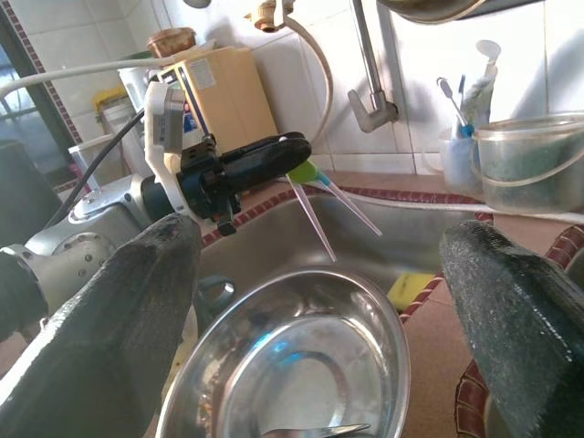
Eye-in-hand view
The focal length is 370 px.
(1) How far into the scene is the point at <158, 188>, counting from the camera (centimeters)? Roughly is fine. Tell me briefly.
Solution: Around 29 centimetres.
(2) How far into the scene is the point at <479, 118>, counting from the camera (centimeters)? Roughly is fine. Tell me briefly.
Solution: Around 45 centimetres.
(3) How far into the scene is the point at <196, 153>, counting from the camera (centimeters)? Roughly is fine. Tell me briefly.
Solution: Around 30 centimetres.
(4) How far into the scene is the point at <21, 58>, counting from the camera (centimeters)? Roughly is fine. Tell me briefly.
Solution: Around 105 centimetres.
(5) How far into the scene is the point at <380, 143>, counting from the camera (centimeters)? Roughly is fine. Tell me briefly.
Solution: Around 65 centimetres.
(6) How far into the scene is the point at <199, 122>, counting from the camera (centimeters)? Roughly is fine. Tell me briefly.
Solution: Around 71 centimetres.
